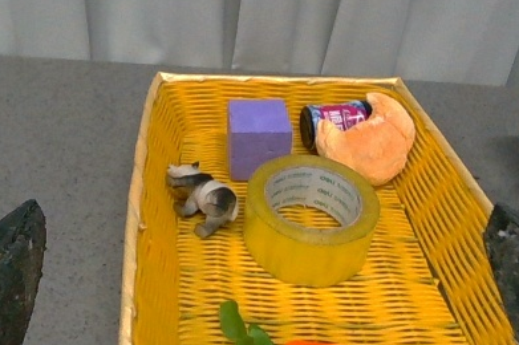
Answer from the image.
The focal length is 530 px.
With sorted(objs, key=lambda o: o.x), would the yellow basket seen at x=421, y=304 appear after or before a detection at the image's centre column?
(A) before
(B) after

(B)

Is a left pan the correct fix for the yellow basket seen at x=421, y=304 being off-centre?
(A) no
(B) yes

(A)

